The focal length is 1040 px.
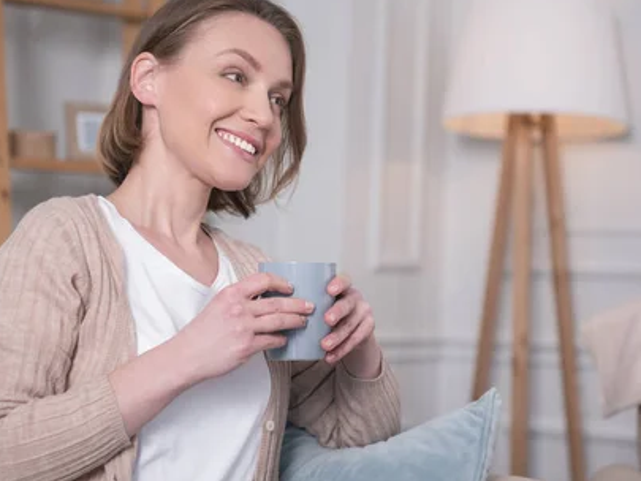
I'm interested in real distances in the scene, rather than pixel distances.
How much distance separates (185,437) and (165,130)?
0.40 m

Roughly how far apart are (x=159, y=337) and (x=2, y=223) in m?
1.64

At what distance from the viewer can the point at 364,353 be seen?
142cm

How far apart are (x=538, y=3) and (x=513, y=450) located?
1160mm

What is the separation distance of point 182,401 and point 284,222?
1.78 metres

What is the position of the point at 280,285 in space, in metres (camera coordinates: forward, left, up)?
(1.09, 0.04, -0.05)

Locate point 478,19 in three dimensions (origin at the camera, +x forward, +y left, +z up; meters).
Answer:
(2.69, -0.41, 0.57)

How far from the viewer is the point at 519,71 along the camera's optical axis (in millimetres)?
2594

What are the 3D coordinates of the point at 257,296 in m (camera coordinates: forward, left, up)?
(1.10, 0.07, -0.06)

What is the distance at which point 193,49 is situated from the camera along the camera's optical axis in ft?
4.44

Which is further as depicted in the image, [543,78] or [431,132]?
[431,132]

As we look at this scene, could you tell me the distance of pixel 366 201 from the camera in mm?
3039

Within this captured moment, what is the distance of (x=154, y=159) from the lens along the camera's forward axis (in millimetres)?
1399

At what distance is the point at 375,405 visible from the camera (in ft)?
4.79

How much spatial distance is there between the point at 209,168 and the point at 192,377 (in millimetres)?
337

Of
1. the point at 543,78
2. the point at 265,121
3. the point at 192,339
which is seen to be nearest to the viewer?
the point at 192,339

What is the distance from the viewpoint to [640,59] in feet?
9.67

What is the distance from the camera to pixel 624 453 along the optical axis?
2.91m

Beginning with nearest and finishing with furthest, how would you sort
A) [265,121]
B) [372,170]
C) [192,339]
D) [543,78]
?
1. [192,339]
2. [265,121]
3. [543,78]
4. [372,170]

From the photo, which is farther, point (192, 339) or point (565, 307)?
point (565, 307)

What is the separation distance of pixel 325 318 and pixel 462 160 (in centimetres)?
220

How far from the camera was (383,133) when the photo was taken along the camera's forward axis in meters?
3.03

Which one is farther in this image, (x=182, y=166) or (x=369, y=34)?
(x=369, y=34)
